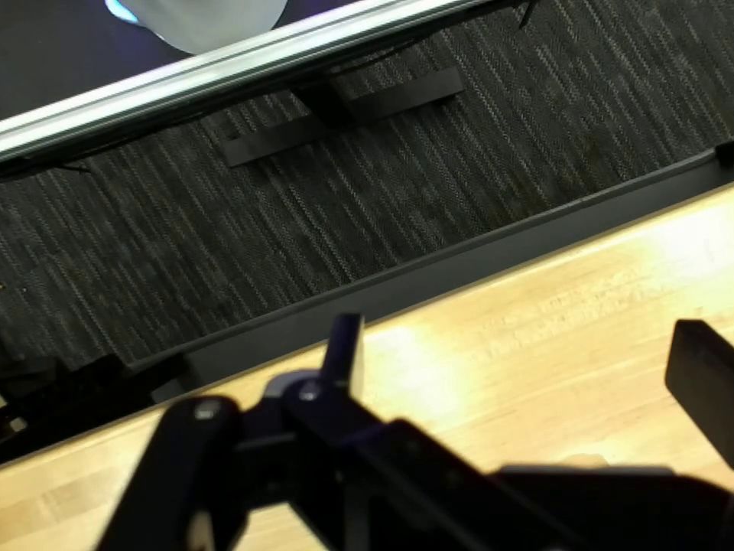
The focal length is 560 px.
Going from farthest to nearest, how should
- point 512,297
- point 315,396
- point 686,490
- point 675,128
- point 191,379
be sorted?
point 191,379 → point 675,128 → point 512,297 → point 315,396 → point 686,490

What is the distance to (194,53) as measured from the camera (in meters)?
0.493

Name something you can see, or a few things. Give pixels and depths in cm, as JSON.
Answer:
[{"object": "silver rail", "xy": [178, 82], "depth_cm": 48.9}]

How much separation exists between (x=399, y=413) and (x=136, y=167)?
3.970 ft

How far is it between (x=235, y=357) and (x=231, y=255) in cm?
24.8

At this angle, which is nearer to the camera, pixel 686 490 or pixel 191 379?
pixel 686 490

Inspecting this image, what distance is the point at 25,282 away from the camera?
1.459 metres

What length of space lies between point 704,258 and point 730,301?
0.037m

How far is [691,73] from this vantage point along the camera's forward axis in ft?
4.007

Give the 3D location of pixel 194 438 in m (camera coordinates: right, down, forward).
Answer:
(-0.030, 0.028, 0.100)

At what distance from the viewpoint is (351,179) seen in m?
1.335

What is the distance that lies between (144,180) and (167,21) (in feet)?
3.309

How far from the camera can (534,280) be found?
40.0 centimetres

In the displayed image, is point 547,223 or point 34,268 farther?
point 34,268

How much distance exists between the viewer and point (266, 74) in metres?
0.493

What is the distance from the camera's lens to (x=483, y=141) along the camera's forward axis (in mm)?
1288

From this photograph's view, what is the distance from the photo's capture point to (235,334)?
1387mm

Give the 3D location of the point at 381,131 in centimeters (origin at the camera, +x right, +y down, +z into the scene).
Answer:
(3.6, -33.9, 131.9)
